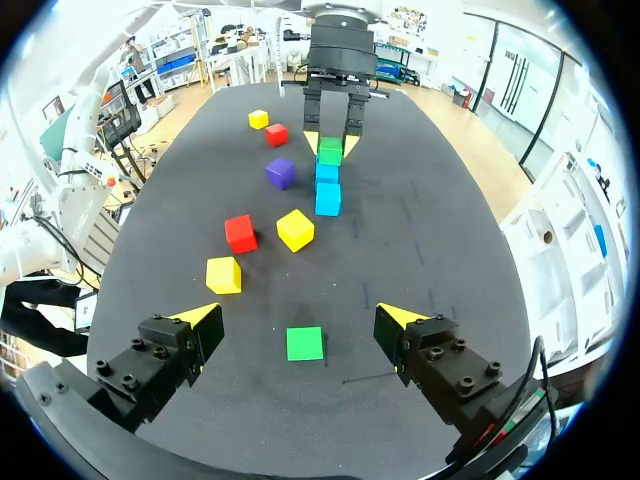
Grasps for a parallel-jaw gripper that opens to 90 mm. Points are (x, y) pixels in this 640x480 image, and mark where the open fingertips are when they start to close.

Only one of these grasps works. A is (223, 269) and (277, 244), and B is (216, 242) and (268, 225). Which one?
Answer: B

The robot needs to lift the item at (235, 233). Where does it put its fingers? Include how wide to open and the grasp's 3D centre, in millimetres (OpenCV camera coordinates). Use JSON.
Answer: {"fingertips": [[223, 244], [264, 232]], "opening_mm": 52, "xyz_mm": [-76, 6, 247]}

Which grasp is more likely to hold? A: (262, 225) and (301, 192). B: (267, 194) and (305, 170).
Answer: B

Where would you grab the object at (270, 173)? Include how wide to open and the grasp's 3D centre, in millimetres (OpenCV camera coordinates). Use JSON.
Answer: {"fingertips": [[264, 192], [300, 166]], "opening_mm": 74, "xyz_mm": [-33, -80, 303]}

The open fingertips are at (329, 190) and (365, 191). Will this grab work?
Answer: No

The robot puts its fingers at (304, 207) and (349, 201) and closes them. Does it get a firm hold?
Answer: Yes

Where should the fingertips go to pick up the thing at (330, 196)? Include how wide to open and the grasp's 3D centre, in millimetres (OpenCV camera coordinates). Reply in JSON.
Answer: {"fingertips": [[307, 203], [346, 204]], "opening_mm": 52, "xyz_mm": [28, -38, 277]}

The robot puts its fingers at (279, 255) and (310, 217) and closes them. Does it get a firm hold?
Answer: Yes

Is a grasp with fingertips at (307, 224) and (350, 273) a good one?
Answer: No

